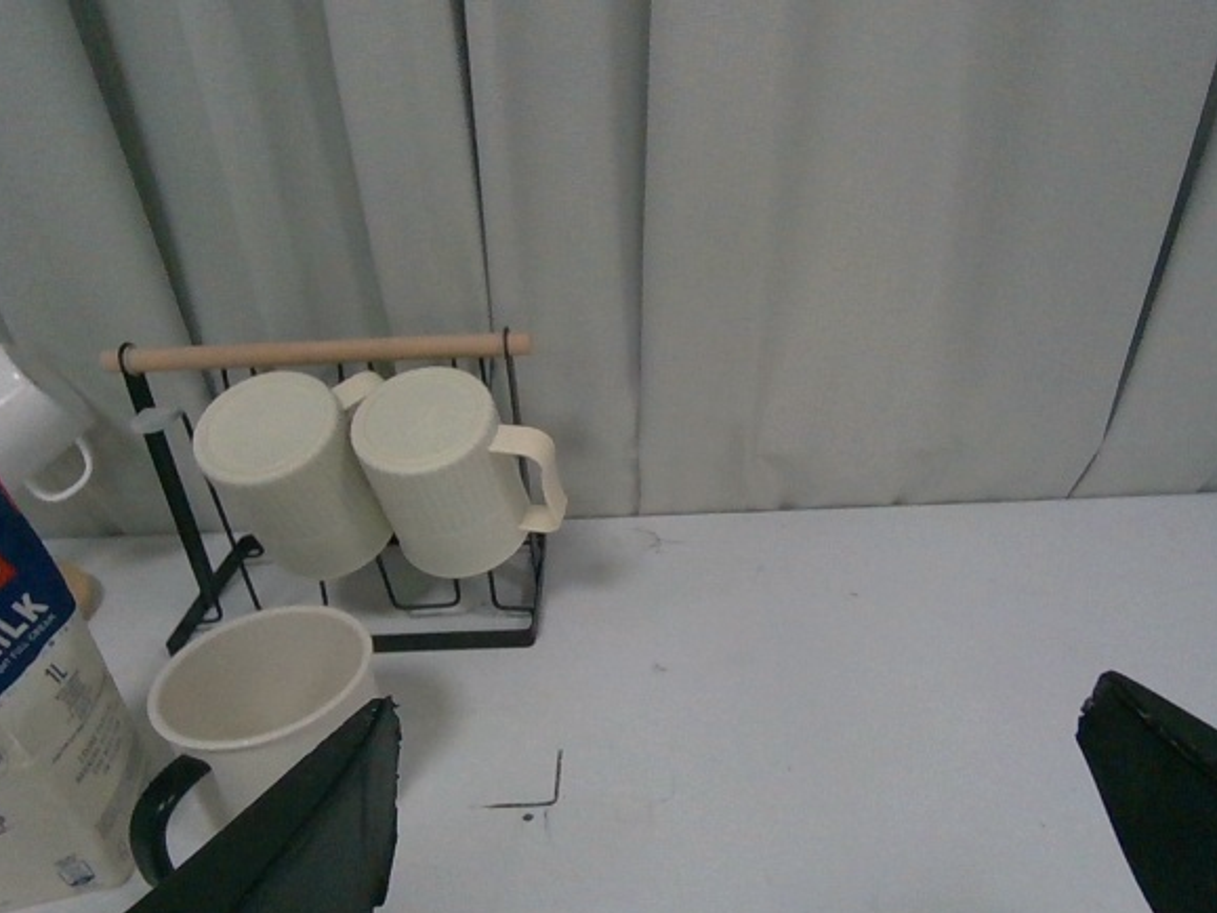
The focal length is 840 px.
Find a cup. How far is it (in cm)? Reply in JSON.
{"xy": [261, 697], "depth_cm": 42.4}
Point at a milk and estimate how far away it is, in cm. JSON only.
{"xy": [32, 705], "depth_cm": 33.4}
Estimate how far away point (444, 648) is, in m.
0.521
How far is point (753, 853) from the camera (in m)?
0.390
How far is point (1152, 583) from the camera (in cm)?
56.5
